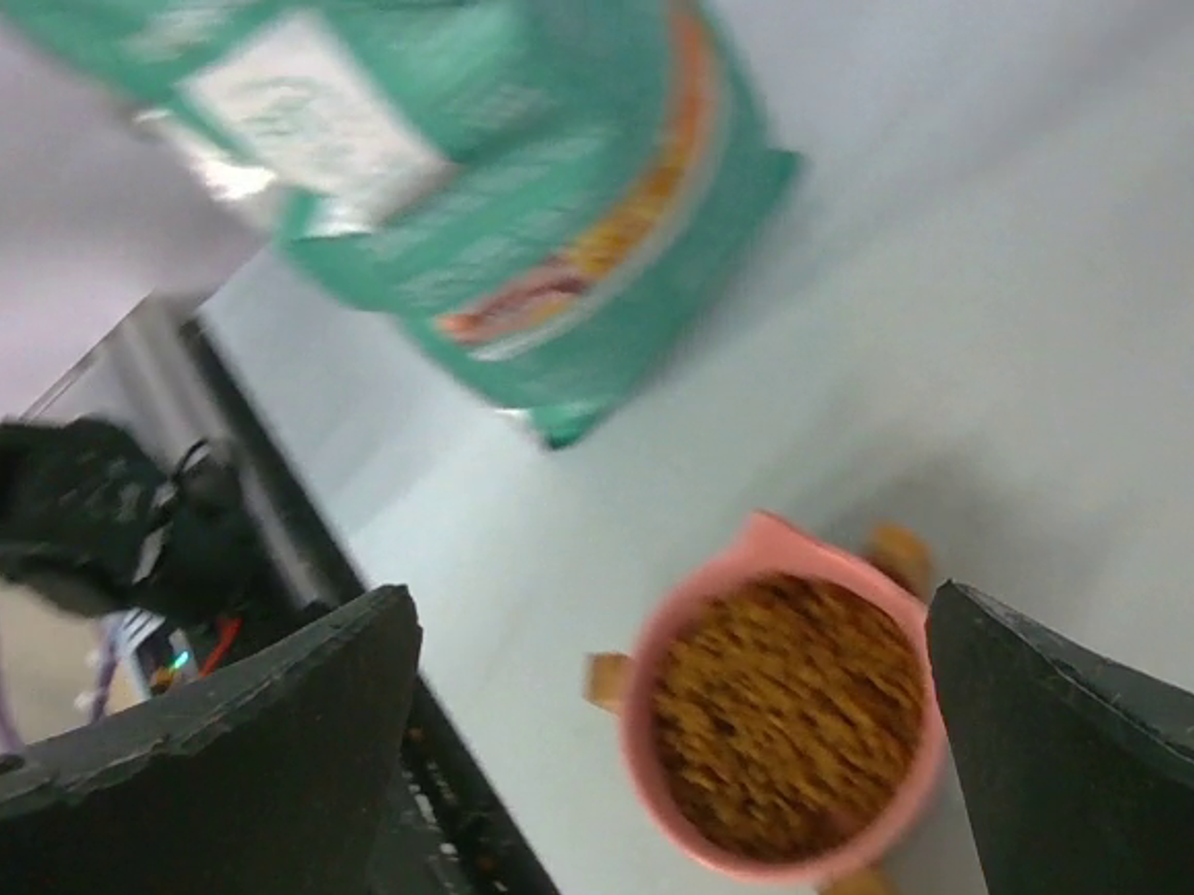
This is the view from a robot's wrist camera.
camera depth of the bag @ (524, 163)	28.5 centimeters
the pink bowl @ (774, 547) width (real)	12.7 centimeters
